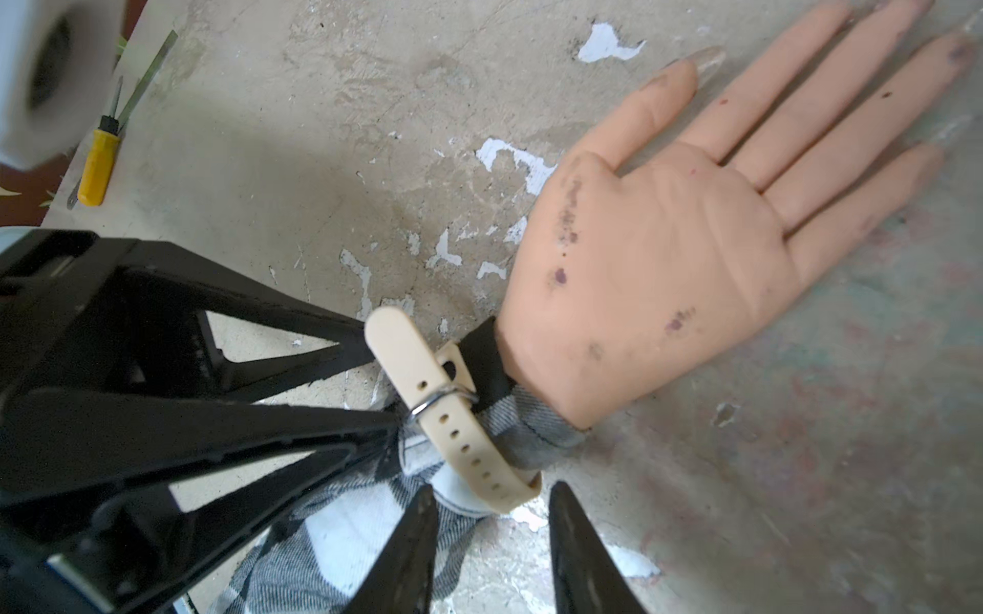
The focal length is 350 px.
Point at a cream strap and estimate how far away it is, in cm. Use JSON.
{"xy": [397, 344], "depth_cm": 10.0}
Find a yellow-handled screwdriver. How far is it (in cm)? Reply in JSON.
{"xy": [100, 160], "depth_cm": 36.0}
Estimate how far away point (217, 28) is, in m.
0.33
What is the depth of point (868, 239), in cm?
12.3
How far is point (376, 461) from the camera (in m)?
0.12
